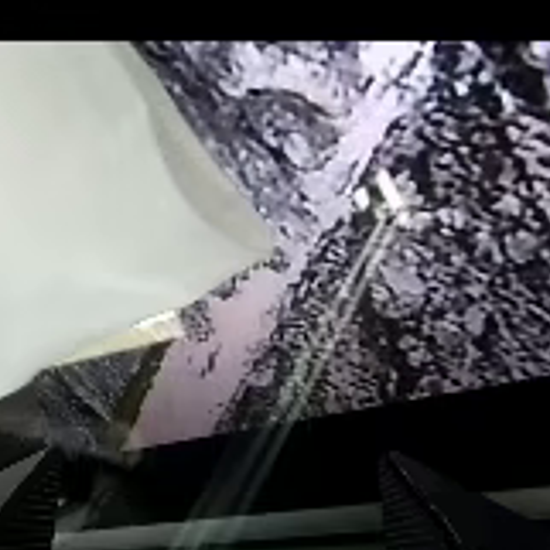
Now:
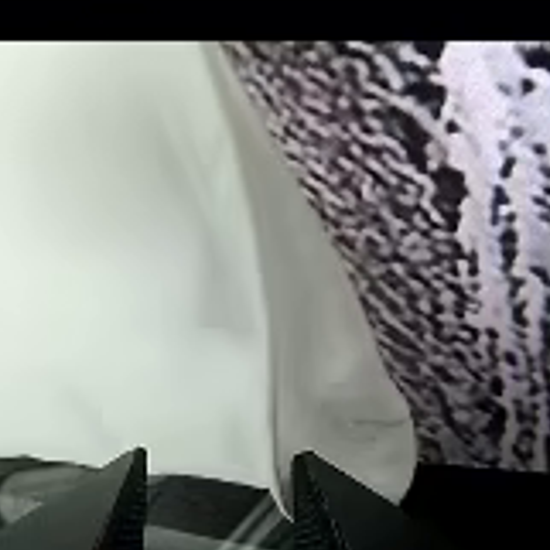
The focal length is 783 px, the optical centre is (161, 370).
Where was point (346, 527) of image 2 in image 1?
on the gripper
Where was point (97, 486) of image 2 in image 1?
on the gripper
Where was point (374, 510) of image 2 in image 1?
on the gripper
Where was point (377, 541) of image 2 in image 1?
on the gripper
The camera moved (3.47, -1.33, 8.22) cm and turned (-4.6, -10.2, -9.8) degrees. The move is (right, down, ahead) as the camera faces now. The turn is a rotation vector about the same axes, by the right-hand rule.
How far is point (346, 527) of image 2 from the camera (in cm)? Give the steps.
Same point in image 1: it moves with the camera, so can't triangulate
Depth by eye ≈ 13.3 cm
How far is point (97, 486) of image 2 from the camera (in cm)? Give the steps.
Same point in image 1: it moves with the camera, so can't triangulate
Depth by eye ≈ 14.6 cm
